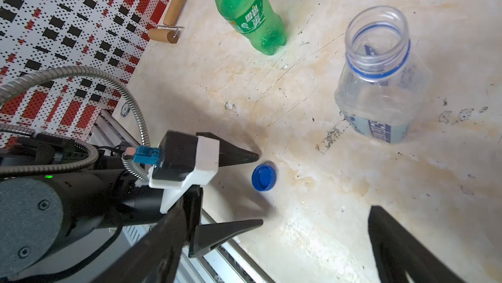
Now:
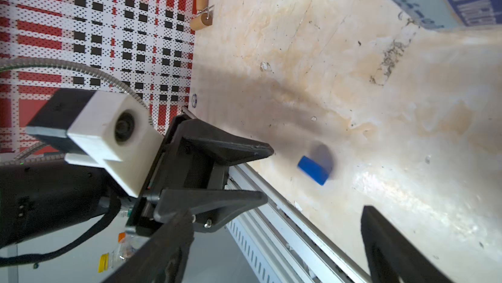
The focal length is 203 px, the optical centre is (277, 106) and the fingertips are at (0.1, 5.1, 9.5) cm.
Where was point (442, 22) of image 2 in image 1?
[364, 132]
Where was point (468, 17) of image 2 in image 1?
[375, 136]
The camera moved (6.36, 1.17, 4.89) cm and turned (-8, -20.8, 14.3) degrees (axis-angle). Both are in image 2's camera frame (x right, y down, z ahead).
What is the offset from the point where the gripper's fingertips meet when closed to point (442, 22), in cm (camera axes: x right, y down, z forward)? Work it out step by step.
Match in image 1: (364, 132)
Lens distortion: small, but non-square pixels can throw off triangulation
Depth by eye ~ 11.9 cm
Right of the camera ~ 9.7 cm
Down from the camera ~ -4.6 cm
Offset = (right, down, depth) - fingertips = (9.7, -4.6, 11.9) - (0.1, 5.1, 9.5) = (9.6, -9.7, 2.4) cm
Is that point where the fingertips would close? no
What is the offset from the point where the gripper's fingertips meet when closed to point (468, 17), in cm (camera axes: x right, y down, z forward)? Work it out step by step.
Match in image 1: (375, 136)
Lens distortion: small, but non-square pixels can throw off triangulation
Depth by eye ~ 10.9 cm
Right of the camera ~ 10.3 cm
Down from the camera ~ -4.4 cm
Offset = (right, down, depth) - fingertips = (10.3, -4.4, 10.9) - (0.1, 5.1, 9.5) = (10.2, -9.5, 1.4) cm
Is that point where the fingertips would close? no
